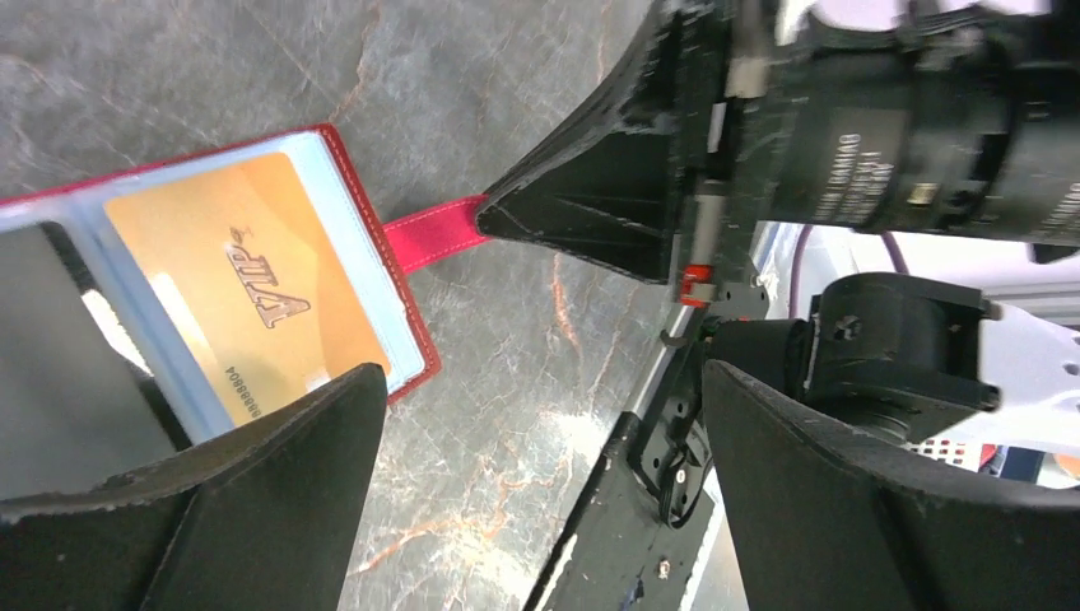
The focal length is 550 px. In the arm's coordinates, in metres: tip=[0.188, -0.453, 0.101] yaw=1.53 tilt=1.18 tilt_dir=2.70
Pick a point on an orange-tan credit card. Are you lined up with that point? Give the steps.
Orange-tan credit card: pixel (219, 229)
Spot straight below the gripper: (383, 379)
Gap right in the picture: about -0.063 m
Gap up in the picture: about 0.044 m
Picture right, in the arm's axes = (cos(yaw), sin(yaw)) = (cos(1.53), sin(1.53)) = (0.041, 0.999)
Picture up, in the arm's axes = (-sin(yaw), cos(yaw)) = (-0.999, 0.041)
Move = gap right * picture right + gap up * picture up = -0.063 * (0.041, 0.999) + 0.044 * (-0.999, 0.041) = (-0.047, -0.061) m
New position = tip + move = (0.188, -0.453) + (-0.047, -0.061) = (0.141, -0.514) m
Distance to move = sqrt((-0.047)^2 + (-0.061)^2) = 0.077 m
Lined up (within 0.02 m)? 0.077 >= 0.02, so no
